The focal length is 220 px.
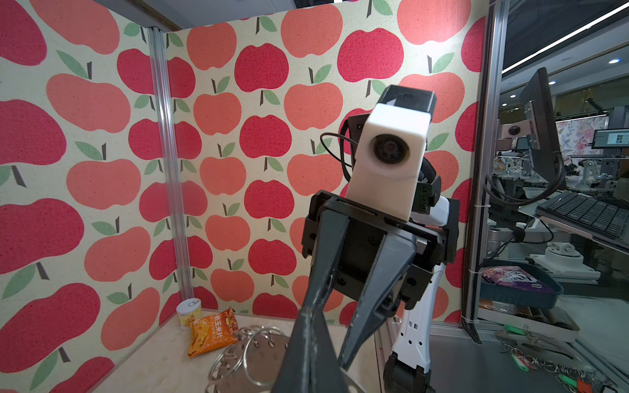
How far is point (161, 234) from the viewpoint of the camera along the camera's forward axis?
801 millimetres

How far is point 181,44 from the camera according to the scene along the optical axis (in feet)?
2.51

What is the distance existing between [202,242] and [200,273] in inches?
4.93

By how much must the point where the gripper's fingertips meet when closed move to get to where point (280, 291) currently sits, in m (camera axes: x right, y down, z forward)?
(-0.108, 0.297, 0.733)

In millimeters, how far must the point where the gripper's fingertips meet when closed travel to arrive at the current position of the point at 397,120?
103

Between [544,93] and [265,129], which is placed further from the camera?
[265,129]

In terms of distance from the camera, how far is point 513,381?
0.54 meters

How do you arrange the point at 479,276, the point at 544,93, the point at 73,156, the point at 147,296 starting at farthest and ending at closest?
the point at 147,296 → the point at 479,276 → the point at 73,156 → the point at 544,93

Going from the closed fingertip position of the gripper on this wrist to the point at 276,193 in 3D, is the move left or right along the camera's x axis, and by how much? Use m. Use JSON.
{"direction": "left", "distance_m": 0.115}

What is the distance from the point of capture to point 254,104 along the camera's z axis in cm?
74.1

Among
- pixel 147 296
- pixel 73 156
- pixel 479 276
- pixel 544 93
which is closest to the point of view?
pixel 544 93

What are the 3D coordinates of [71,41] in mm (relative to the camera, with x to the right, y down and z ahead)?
(-606, -360, 561)

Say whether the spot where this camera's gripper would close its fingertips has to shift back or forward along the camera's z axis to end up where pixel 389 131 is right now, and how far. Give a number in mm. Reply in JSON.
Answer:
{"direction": "forward", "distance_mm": 27}

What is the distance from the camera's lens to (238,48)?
724 mm

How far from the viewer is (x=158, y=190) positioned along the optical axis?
79.6 centimetres

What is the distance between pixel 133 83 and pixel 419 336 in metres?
1.02

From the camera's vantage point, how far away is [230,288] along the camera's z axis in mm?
872

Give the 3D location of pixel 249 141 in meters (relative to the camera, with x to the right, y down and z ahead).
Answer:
(-0.207, -0.163, 0.763)

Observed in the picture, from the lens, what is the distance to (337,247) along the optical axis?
0.14 metres

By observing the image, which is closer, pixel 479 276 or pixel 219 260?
pixel 479 276

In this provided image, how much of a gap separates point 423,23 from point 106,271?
1.11 metres

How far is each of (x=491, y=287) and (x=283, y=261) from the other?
68.5cm

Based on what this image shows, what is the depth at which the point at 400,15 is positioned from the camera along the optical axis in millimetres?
621

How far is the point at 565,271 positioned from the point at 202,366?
138.7 centimetres

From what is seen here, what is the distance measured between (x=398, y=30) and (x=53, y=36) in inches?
34.52

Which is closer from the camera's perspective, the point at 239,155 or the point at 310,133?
the point at 310,133

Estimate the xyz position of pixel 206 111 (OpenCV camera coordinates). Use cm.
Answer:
(-36.3, -26.9, 78.1)
